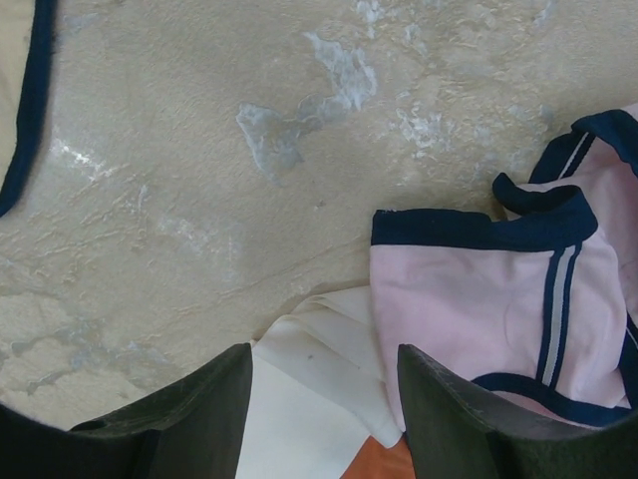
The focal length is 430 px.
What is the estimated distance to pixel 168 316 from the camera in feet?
0.636

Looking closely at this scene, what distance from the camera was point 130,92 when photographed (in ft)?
0.545

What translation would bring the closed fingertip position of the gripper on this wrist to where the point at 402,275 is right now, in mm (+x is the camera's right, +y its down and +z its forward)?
(32, -23, 27)

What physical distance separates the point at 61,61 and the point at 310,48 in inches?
3.65

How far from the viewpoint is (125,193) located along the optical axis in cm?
17.7

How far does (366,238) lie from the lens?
18.5 centimetres

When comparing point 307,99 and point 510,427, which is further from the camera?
point 307,99

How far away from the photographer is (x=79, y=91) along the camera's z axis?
166 millimetres

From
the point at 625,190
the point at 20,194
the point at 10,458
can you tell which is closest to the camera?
the point at 10,458

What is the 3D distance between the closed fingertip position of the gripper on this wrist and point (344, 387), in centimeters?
5.4

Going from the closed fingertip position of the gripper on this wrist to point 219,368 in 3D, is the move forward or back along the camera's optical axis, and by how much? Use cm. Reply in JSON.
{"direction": "back", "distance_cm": 3.6}

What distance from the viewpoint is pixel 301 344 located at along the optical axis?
185 millimetres

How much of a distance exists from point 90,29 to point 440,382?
0.550 ft

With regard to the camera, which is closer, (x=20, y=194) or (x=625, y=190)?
(x=625, y=190)

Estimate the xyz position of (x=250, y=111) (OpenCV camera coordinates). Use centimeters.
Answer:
(-2.6, -5.0, 16.9)

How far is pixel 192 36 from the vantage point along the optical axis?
16.1 cm

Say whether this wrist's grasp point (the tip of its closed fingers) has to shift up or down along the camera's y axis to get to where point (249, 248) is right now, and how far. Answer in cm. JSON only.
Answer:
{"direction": "up", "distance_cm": 3.4}

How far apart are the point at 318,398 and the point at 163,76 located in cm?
15.1

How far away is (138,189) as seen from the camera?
0.177 metres

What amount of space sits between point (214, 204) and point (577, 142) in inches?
5.75

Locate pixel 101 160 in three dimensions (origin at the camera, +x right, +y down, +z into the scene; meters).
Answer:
(-0.086, -0.031, 0.173)

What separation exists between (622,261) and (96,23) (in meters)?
0.210

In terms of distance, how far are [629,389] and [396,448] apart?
10.3 cm

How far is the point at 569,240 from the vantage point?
136 millimetres

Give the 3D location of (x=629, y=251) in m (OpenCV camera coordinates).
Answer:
(0.111, 0.004, 0.151)

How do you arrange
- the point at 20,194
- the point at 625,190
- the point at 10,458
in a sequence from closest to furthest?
the point at 10,458, the point at 625,190, the point at 20,194

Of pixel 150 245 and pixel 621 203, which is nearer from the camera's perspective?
pixel 621 203
